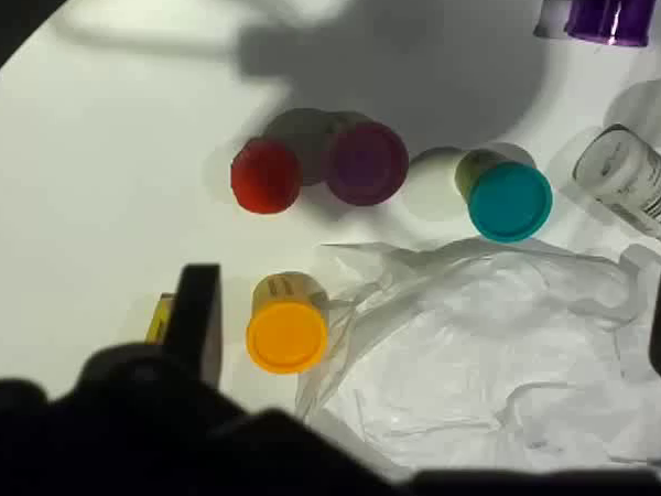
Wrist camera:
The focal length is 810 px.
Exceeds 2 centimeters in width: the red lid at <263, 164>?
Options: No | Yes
Yes
